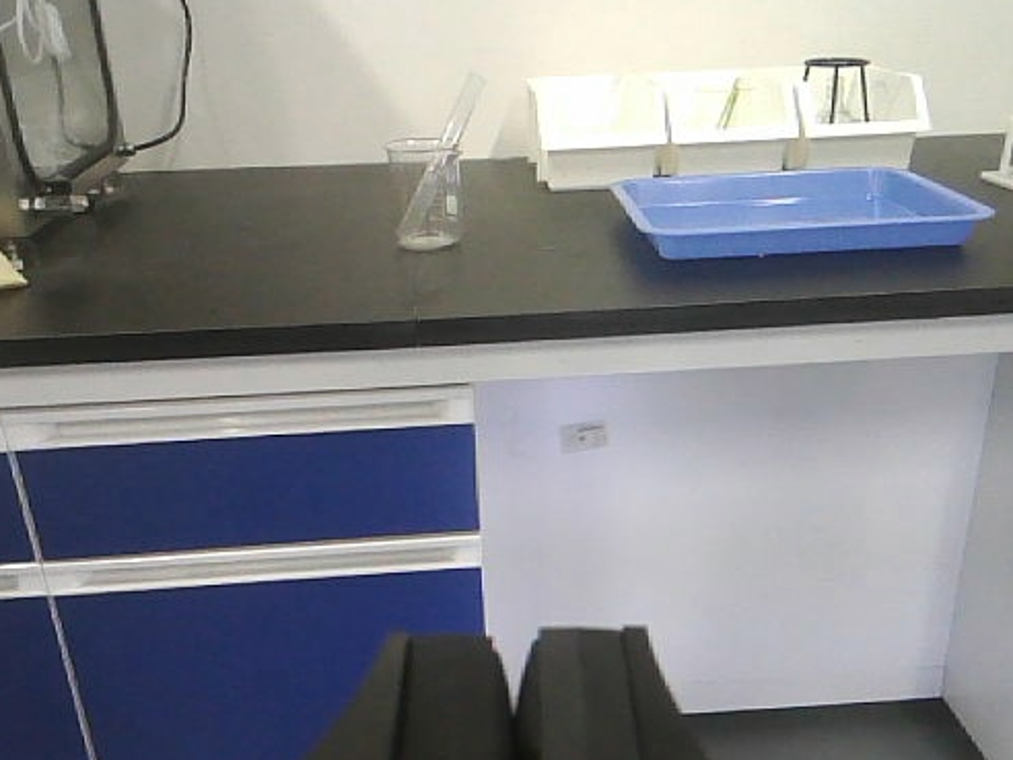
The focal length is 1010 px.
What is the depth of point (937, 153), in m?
1.372
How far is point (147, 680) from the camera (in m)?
0.949
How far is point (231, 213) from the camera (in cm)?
118.4
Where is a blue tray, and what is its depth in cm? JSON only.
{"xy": [915, 221], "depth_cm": 91.3}
